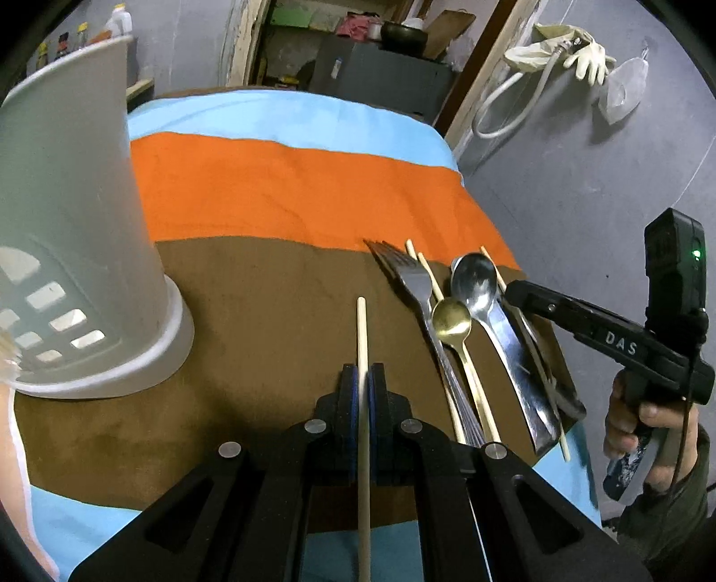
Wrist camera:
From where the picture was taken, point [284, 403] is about 116 mm away.
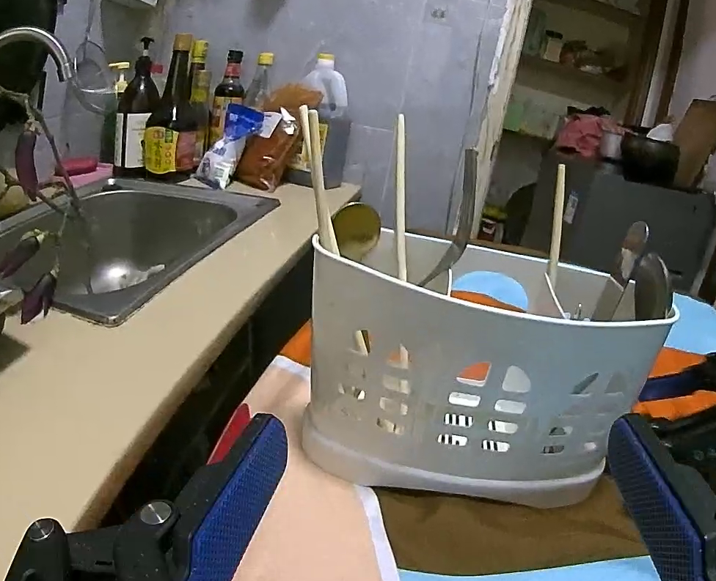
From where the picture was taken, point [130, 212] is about 707 mm away.
